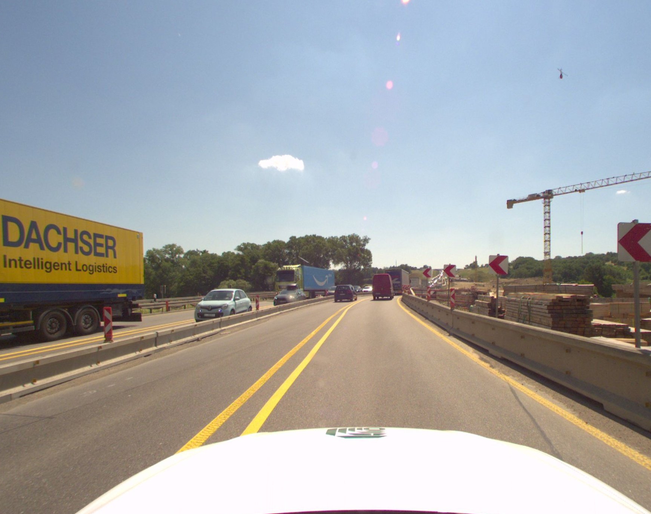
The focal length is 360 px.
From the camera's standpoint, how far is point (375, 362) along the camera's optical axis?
7432mm

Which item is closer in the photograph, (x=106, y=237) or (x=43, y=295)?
(x=43, y=295)

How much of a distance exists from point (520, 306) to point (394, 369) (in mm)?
9272

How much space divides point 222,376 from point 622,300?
817 inches

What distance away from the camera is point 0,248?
33.5 ft

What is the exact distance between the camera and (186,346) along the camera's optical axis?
9.98 metres

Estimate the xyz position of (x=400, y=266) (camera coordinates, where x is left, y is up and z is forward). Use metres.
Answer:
(-11.90, -1.52, 56.01)

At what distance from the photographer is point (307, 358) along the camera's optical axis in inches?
315

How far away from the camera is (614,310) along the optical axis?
53.0ft

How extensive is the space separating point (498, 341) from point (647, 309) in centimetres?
1354

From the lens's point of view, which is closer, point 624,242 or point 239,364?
point 624,242

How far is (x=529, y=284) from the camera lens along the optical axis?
884 inches

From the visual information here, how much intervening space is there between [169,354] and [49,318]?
5610 mm

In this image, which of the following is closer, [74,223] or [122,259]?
[74,223]

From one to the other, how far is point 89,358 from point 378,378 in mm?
5338

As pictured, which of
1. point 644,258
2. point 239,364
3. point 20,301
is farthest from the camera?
point 20,301

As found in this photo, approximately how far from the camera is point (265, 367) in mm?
7061

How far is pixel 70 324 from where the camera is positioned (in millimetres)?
12301

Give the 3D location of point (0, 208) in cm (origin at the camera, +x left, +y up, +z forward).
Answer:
(847, 119, 1034)

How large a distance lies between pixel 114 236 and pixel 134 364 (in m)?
8.50

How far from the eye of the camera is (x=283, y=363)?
7.46 m

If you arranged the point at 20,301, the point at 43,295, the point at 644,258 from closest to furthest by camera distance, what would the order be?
the point at 644,258 < the point at 20,301 < the point at 43,295

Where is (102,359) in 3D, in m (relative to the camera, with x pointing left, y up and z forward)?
(4.26, -1.97, 7.18)
